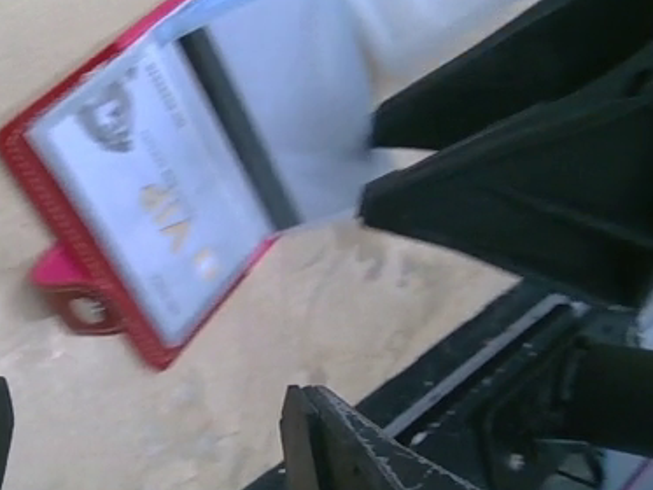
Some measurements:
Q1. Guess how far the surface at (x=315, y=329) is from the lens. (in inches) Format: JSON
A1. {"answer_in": 13.3}

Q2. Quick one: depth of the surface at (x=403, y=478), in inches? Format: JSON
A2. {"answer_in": 3.8}

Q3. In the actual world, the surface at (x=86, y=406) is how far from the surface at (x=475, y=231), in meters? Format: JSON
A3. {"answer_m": 0.139}

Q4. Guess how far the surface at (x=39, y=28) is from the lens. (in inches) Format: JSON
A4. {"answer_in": 9.2}

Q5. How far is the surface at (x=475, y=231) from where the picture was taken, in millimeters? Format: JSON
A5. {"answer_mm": 228}

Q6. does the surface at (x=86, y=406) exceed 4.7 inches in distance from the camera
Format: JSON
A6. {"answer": true}

